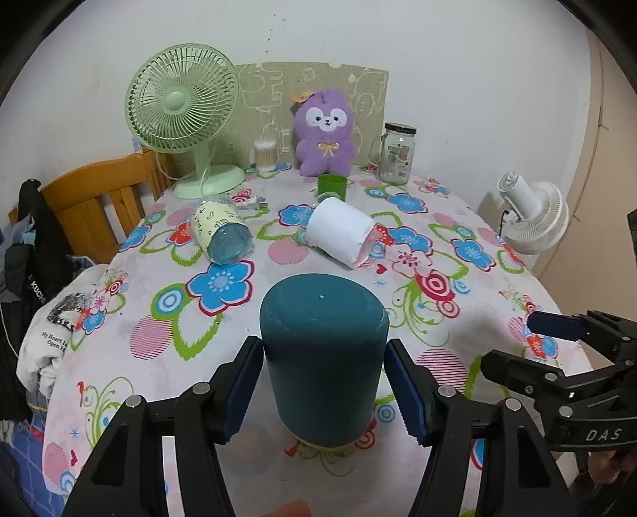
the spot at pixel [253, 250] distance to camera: 0.32 m
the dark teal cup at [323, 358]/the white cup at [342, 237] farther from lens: The white cup
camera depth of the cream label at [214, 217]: 0.26 m
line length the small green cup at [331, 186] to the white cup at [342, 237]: 0.17 m
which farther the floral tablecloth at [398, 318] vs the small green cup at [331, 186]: The small green cup
